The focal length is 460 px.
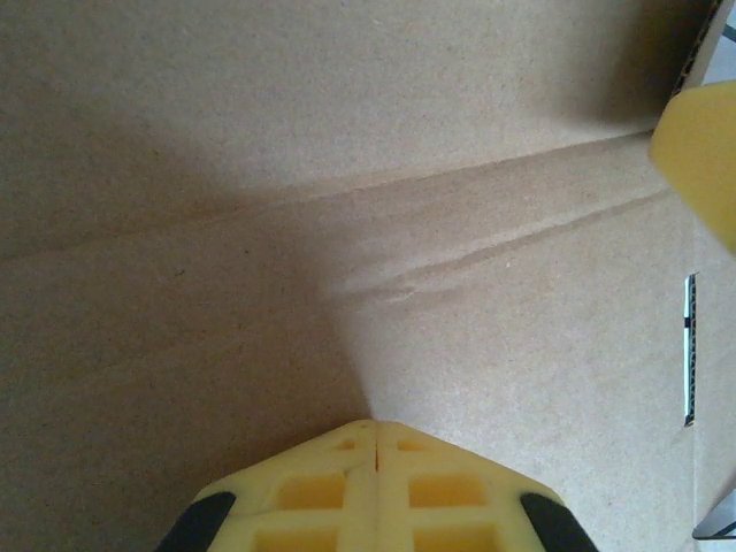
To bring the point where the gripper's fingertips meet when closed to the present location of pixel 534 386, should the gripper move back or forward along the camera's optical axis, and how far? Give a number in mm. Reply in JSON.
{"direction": "forward", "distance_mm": 26}

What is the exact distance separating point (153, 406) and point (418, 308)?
55 millimetres

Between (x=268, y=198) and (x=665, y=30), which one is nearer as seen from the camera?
(x=268, y=198)

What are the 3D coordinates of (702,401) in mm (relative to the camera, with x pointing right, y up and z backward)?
(127, -47, -170)

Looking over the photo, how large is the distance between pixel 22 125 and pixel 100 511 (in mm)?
60

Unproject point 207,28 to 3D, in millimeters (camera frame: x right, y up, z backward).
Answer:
(-25, 40, -72)

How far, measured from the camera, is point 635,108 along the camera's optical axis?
0.130m

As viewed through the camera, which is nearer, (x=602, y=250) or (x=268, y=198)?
(x=268, y=198)

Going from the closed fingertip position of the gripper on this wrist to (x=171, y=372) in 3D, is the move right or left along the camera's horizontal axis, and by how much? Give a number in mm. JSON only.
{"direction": "left", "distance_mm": 34}

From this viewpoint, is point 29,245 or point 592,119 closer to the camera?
point 29,245

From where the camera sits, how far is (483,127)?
0.103 m

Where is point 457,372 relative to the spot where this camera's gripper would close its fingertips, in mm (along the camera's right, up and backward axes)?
(20, 12, -15)

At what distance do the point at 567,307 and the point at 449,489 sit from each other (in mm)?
72

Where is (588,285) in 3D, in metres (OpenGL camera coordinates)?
(0.063, -0.002, -0.128)

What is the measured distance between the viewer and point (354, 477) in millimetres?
69

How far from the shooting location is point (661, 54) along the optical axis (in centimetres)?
13.3

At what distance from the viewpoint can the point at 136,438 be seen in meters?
0.074

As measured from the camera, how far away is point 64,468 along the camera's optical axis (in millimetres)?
70

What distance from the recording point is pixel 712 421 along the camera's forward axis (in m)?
0.177

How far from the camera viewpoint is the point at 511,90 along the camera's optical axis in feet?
0.346

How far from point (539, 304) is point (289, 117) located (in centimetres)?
7.9

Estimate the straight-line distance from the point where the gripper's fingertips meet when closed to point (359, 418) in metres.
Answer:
0.006

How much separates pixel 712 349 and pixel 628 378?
0.188ft

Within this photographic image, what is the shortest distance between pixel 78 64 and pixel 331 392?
6.9cm

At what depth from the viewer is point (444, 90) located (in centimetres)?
9.6
